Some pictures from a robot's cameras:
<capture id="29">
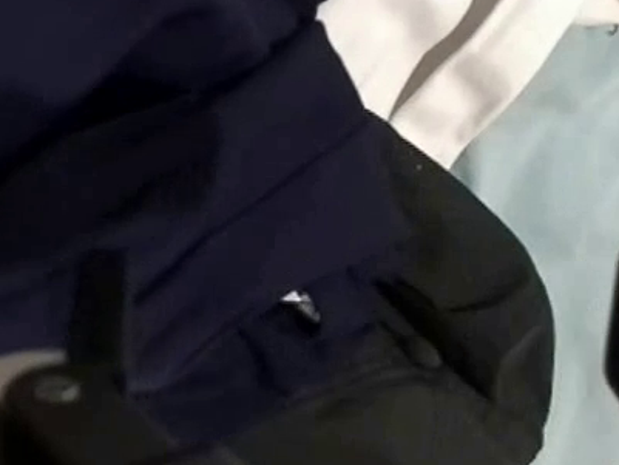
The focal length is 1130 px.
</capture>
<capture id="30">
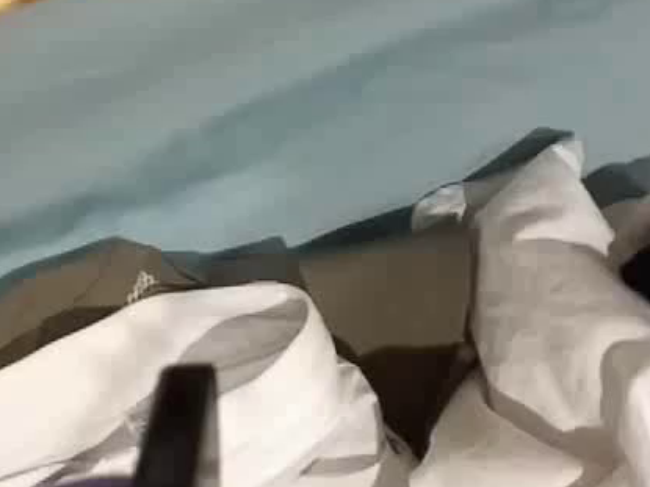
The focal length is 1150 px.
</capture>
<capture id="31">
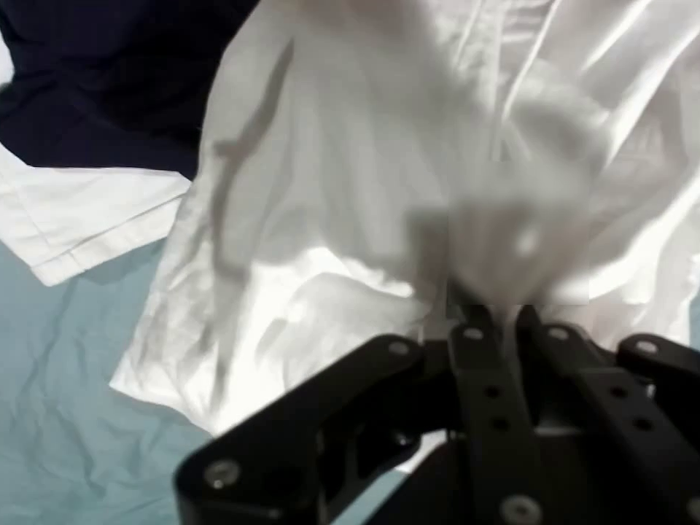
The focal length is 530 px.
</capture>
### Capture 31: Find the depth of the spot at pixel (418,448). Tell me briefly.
Roughly 0.13 meters from the viewpoint.

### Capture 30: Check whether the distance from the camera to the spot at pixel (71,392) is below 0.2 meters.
No

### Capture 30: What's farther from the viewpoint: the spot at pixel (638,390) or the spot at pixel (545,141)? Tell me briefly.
The spot at pixel (545,141), I'd say.

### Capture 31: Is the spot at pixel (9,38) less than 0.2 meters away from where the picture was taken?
No

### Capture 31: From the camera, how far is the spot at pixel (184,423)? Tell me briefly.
Looks like 0.83 meters.

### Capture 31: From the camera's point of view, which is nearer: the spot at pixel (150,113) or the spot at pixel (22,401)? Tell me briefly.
It looks like the spot at pixel (150,113) is nearer.

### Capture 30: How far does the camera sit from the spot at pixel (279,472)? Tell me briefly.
Approximately 0.45 meters.

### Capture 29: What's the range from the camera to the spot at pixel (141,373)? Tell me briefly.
It's roughly 0.28 meters from the lens.

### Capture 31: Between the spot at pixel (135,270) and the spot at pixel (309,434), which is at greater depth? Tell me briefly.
The more distant is the spot at pixel (135,270).

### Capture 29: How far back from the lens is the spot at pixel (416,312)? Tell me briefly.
0.40 meters.

